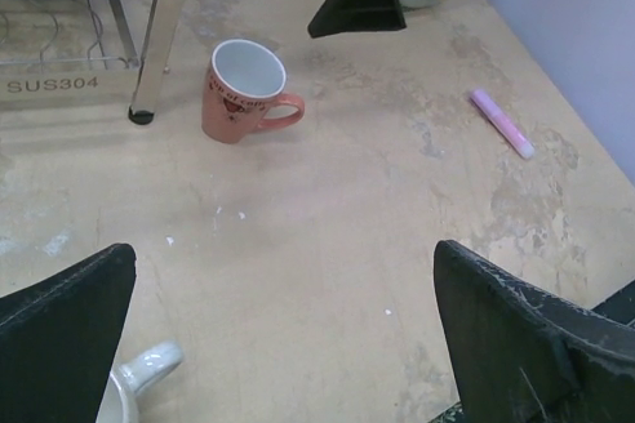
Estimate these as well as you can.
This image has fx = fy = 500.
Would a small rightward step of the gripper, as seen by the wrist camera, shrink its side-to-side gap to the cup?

no

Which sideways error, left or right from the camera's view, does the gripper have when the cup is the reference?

right

